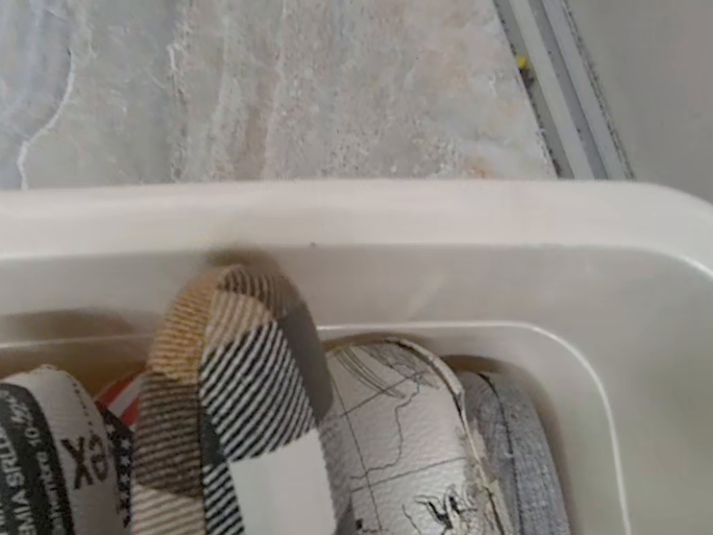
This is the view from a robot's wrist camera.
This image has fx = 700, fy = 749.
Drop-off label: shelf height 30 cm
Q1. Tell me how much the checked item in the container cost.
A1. Can't tell from the photo.

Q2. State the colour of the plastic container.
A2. White.

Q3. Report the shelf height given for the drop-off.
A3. The shelf height given for the drop-off is 30 cm.

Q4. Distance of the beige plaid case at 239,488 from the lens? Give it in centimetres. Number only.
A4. 9.6

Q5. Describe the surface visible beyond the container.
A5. It is a grey, stone-look surface with pale veins and some beige patches.

